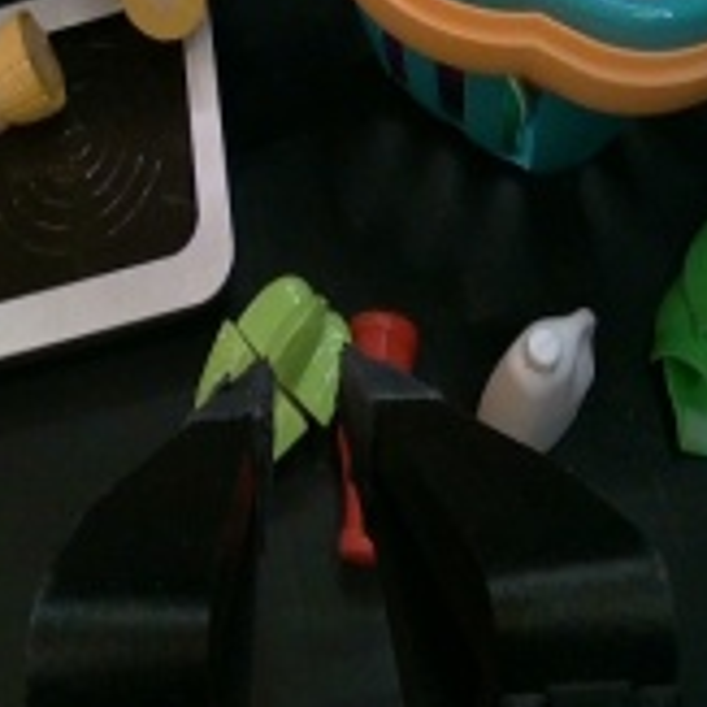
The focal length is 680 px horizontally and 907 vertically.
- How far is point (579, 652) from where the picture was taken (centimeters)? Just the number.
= 6.9
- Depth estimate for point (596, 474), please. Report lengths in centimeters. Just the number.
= 28.7
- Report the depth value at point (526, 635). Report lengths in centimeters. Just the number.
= 6.8
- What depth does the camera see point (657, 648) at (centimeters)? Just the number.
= 6.9
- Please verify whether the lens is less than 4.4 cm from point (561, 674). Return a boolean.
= false
